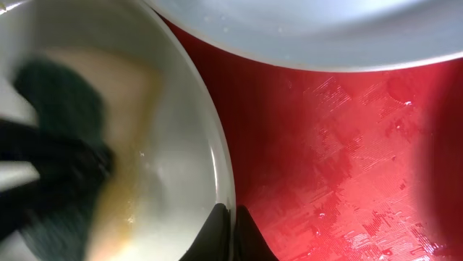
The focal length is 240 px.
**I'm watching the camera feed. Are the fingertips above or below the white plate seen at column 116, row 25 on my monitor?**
Below.

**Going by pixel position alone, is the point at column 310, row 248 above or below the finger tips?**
Below.

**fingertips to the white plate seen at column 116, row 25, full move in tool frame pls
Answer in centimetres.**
4.5 to the left, 7.0 up, 3.1 forward

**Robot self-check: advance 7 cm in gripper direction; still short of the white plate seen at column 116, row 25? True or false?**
False.

